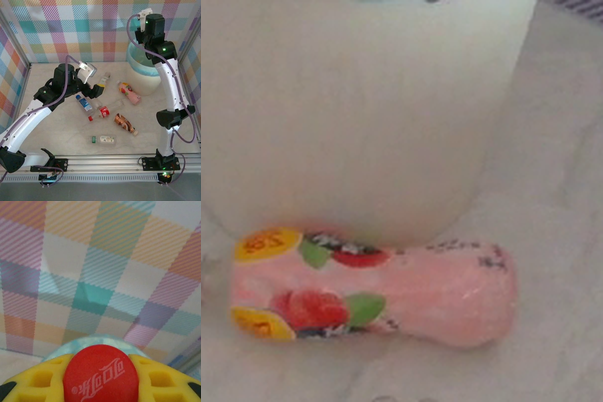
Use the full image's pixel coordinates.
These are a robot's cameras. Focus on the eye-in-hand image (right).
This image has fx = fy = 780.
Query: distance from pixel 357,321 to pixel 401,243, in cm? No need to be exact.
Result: My estimate is 8 centimeters.
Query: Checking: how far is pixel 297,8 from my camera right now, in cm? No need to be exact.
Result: Roughly 35 centimeters.
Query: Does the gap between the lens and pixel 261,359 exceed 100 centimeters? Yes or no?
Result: No
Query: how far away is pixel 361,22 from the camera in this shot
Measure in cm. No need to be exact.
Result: Somewhere near 35 centimeters.
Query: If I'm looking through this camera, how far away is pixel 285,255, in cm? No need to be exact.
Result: Its depth is about 46 centimeters.
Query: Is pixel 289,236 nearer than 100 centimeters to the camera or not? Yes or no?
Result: Yes
